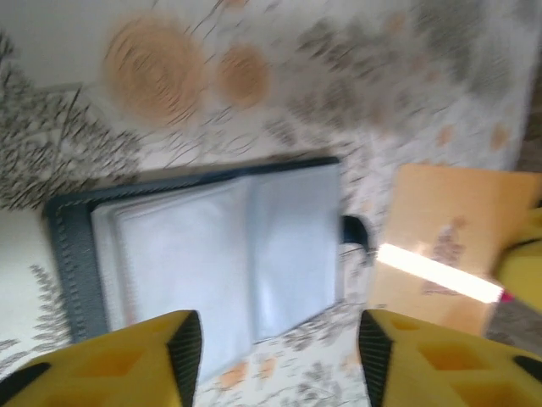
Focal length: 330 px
Measured from the camera, the surface at (367,98) sits behind the surface at (273,66) by 59mm.
The estimated depth of the surface at (329,99) from the camera is 201mm.
The Euclidean distance from the surface at (329,99) to the surface at (313,302) measures 130mm.
In this photo, of the surface at (96,382) and the surface at (313,302), the one closer to the camera is the surface at (96,382).
